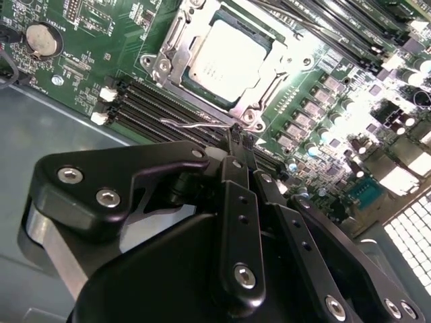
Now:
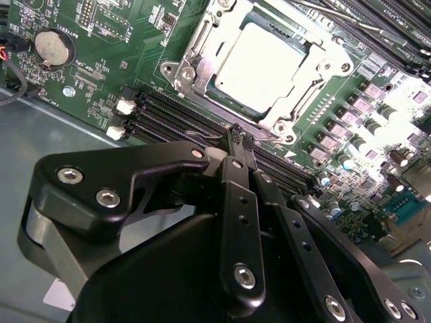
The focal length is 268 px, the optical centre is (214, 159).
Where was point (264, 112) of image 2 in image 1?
[234, 101]
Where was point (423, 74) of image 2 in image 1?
[372, 68]
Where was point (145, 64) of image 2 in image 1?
[127, 56]
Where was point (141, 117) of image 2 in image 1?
[123, 105]
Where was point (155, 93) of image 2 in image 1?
[135, 82]
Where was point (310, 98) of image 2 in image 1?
[276, 89]
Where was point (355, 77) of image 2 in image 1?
[316, 71]
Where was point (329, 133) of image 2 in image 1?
[295, 122]
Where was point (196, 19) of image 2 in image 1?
[172, 16]
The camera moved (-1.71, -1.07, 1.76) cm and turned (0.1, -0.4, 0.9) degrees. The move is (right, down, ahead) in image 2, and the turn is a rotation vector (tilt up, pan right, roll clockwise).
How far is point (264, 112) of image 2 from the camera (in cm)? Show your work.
Same point in image 1: (234, 101)
Lens distortion: small
Without the rotation = (234, 101) rotated by (-0.1, 0.4, -0.9) degrees = (235, 101)
Shift in x = 235 − 264 = -29 px
Pixels from centre = 235 − 214 = 21 px
Depth = (focal length × move right − pixels from centre × move ahead) ÷ shift = (268 × (-1.71) − 21 × 1.76) ÷ (-29) = (-458.28 − 36.96) ÷ (-29) = -495.24 ÷ (-29) = 17.1 cm
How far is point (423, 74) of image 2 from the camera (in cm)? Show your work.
Same point in image 1: (372, 68)
Lens distortion: small
Without the rotation = (372, 68) rotated by (-0.1, 0.4, -0.9) degrees = (373, 66)
Shift in x = 373 − 423 = -50 px
Pixels from centre = 373 − 214 = 159 px
Depth = (focal length × move right − pixels from centre × move ahead) ÷ shift = (268 × (-1.71) − 159 × 1.76) ÷ (-50) = (-458.28 − 279.84) ÷ (-50) = -738.12 ÷ (-50) = 14.8 cm
